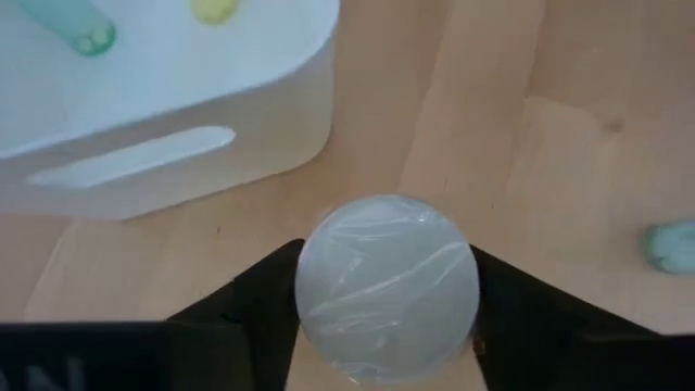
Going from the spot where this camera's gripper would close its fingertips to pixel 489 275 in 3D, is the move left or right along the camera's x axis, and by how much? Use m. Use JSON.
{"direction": "right", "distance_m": 0.023}

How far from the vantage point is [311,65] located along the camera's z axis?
0.090m

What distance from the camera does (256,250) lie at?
156 millimetres

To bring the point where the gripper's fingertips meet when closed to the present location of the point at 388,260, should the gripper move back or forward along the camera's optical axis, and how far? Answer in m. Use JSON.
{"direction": "back", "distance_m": 0.025}

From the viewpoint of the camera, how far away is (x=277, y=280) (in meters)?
0.078

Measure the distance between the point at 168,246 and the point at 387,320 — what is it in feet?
0.387

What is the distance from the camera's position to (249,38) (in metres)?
0.177

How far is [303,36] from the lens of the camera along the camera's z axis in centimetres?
17.7

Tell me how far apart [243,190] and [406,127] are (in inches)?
3.24

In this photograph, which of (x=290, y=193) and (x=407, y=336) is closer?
(x=407, y=336)

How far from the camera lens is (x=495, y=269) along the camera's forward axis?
84mm

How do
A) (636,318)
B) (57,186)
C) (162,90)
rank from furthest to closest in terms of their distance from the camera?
(162,90) → (636,318) → (57,186)

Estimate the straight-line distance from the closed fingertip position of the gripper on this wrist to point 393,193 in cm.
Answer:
5.7

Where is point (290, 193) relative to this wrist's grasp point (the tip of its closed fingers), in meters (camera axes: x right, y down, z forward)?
(-0.038, -0.021, 0.053)

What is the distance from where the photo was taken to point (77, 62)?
17.5 centimetres

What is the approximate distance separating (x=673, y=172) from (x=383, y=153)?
135 millimetres

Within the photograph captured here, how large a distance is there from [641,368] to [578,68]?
17.4 cm

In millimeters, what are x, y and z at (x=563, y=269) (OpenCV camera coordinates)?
(93, 31, 152)

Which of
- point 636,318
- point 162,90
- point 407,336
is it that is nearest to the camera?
point 407,336

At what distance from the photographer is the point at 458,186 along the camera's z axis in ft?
0.530

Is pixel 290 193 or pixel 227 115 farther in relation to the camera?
pixel 290 193

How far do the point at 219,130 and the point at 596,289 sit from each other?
16.3 centimetres

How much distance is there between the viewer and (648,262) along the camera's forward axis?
0.152 meters

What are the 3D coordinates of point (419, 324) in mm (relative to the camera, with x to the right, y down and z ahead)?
(16, 29, 81)

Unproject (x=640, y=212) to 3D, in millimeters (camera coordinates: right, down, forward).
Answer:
(131, 6, 157)

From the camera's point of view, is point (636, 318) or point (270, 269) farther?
point (636, 318)

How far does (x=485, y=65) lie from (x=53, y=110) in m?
0.210
